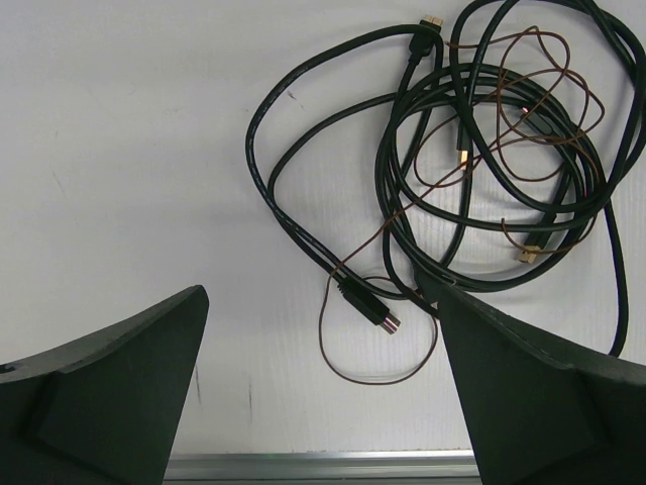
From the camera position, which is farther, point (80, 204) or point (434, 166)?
point (80, 204)

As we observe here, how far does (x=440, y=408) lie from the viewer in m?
0.305

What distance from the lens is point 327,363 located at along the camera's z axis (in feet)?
0.998

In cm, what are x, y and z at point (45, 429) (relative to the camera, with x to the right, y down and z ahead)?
(-4.4, 2.9, 6.6)

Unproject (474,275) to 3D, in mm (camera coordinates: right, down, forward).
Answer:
(119, 16, 287)

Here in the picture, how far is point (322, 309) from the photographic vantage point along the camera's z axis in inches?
11.76

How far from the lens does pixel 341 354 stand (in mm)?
303

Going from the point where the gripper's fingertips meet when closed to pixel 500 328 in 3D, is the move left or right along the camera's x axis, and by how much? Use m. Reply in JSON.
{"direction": "right", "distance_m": 0.048}

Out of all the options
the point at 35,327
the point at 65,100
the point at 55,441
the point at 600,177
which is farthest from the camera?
the point at 35,327

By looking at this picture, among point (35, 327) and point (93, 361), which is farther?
point (35, 327)

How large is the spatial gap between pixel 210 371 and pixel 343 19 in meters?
0.279

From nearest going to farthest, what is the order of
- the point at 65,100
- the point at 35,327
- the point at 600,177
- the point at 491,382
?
1. the point at 491,382
2. the point at 600,177
3. the point at 65,100
4. the point at 35,327

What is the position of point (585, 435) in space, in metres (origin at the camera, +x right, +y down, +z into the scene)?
(0.045, 0.030, 0.064)

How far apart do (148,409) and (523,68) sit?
298 millimetres

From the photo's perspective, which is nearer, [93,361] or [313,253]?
[93,361]

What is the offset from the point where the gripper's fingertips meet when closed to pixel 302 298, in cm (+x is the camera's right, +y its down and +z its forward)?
(-0.7, 1.7, 14.9)

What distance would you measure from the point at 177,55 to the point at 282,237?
151 millimetres

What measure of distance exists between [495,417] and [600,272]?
9.67 inches

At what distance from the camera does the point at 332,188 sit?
0.285 m

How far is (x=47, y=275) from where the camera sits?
31.1cm

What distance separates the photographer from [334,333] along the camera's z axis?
0.987ft

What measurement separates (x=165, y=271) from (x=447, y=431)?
254mm

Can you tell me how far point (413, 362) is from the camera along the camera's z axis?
0.984 feet

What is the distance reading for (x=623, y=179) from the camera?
0.882 feet

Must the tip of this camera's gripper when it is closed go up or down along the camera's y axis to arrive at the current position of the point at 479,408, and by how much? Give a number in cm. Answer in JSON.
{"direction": "down", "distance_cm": 2.6}

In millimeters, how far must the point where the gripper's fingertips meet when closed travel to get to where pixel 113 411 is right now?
78

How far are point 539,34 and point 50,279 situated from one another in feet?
1.314
